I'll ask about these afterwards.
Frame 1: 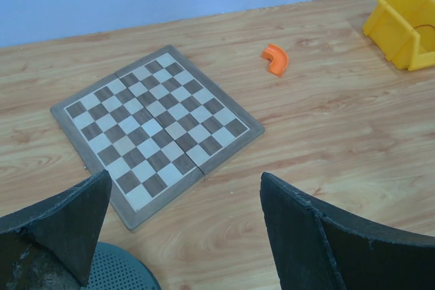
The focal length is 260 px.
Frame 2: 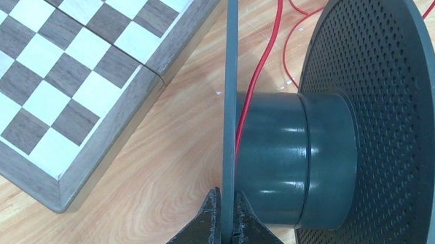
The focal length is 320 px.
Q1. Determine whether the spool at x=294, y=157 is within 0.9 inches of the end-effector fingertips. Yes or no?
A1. no

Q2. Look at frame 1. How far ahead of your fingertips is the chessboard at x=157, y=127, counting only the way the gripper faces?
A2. About 9.5 inches, forward only.

